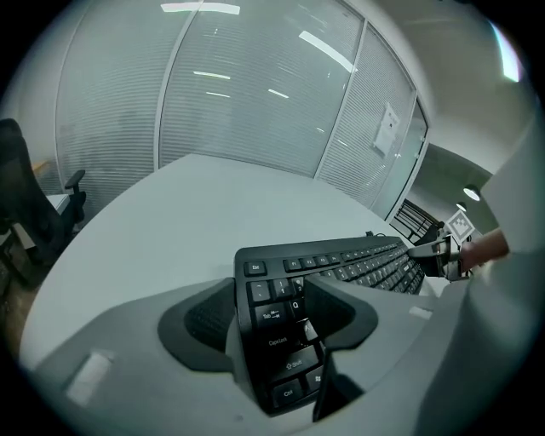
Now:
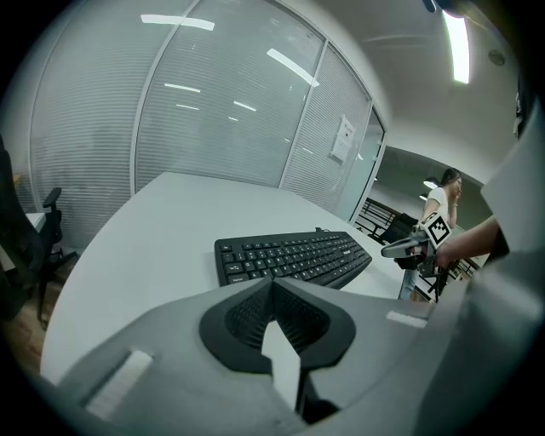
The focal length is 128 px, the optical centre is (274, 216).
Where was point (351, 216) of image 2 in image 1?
[386, 217]
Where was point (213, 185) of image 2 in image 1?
[243, 175]
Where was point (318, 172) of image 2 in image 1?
[357, 166]
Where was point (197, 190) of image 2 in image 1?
[225, 179]
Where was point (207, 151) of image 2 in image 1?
[237, 138]
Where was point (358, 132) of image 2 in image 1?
[402, 124]
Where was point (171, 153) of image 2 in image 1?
[198, 140]
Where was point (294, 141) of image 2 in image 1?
[333, 130]
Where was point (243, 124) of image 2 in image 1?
[276, 109]
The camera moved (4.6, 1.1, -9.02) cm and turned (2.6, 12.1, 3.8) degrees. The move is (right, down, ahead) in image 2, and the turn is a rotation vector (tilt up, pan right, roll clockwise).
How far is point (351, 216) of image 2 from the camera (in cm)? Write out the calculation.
In image 1: (386, 217)
Lens distortion: too large to triangulate
Estimated depth ≈ 220.5 cm
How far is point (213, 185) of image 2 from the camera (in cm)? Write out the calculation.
In image 1: (243, 175)
Lens distortion: small
Without the rotation = (243, 175) rotated by (-2.6, -12.1, -3.8) degrees = (210, 182)
Disparity in x = 210 − 213 = -3 px, too small to triangulate
Estimated depth ≈ 64.9 cm
